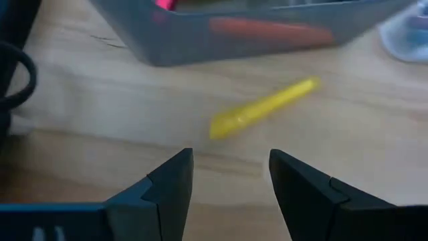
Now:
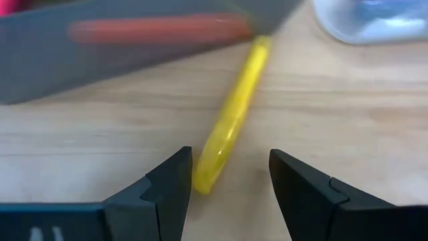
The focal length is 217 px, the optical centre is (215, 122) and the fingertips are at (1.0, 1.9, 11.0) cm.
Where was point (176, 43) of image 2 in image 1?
[280, 42]
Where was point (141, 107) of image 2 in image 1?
[248, 83]
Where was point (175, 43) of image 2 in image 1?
[279, 42]
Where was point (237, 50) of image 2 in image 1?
[318, 54]
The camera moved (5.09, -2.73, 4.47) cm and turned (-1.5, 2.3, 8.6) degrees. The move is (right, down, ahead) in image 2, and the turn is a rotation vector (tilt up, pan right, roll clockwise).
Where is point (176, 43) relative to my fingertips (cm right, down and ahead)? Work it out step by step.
Same point in image 1: (280, 42)
Lens distortion: small
Corrected for the turn = (280, 42) rotated by (1.5, -2.3, -8.6) degrees = (258, 28)
Parallax in x = 258 − 176 = 82 px
Pixels from centre = 258 − 215 = 43 px
Depth = (focal length × move right − pixels from centre × move ahead) ÷ parallax = (217 × 5.09 − 43 × 4.47) ÷ 82 = (1104.53 − 192.21) ÷ 82 = 912.32 ÷ 82 = 11.1 cm
Right of the camera = (x − centre x) × depth ÷ focal length = (176 − 215) × 11.1 ÷ 217 = -2.0 cm
Down from the camera = (y − centre y) × depth ÷ focal length = (43 − 122) × 11.1 ÷ 217 = -4.0 cm
Offset = (right, down, depth) − fingertips = (-2.0, -4.0, 11.1) − (1.0, 1.9, 11.0) = (-3.0, -5.9, 0.1) cm
Between the fingers? no
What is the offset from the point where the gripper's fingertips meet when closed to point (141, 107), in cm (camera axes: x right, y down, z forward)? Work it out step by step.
Same point in image 1: (248, 83)
Lens distortion: small
Corrected for the turn = (248, 83) rotated by (1.5, -2.3, -8.6) degrees = (233, 73)
Parallax in x = 233 − 141 = 92 px
Pixels from centre = 233 − 215 = 18 px
Depth = (focal length × move right − pixels from centre × move ahead) ÷ parallax = (217 × 5.09 − 18 × 4.47) ÷ 92 = (1104.53 − 80.46) ÷ 92 = 1024.07 ÷ 92 = 11.1 cm
Right of the camera = (x − centre x) × depth ÷ focal length = (141 − 215) × 11.1 ÷ 217 = -3.8 cm
Down from the camera = (y − centre y) × depth ÷ focal length = (107 − 122) × 11.1 ÷ 217 = -0.8 cm
Offset = (right, down, depth) − fingertips = (-3.8, -0.8, 11.1) − (1.0, 1.9, 11.0) = (-4.8, -2.7, 0.1) cm
Between the fingers? no
